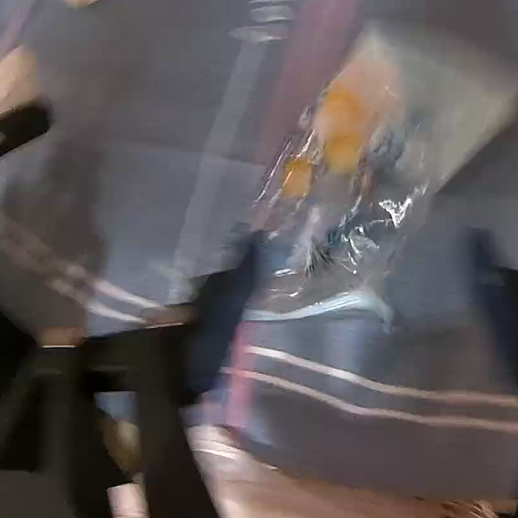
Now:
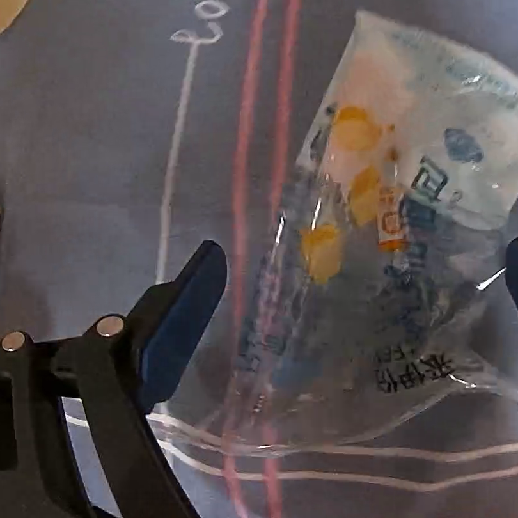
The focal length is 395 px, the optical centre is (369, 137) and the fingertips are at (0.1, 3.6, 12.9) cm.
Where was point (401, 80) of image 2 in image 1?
[393, 78]
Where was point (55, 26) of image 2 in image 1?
[143, 5]
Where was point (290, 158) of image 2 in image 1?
[294, 121]
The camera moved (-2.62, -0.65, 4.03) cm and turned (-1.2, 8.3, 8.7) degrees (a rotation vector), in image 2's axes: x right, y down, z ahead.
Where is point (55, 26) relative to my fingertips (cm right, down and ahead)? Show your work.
In image 1: (143, 5)
Lens distortion: too large to triangulate
Depth by eye: about 17.1 cm
Right of the camera: about -18.6 cm
Down from the camera: about -6.6 cm
From the fingertips = (right, down, depth) - fingertips = (-18.6, -6.6, 17.1) - (0.1, 3.6, 12.9) = (-18.7, -10.2, 4.2) cm
Is that point where the fingertips would close? no
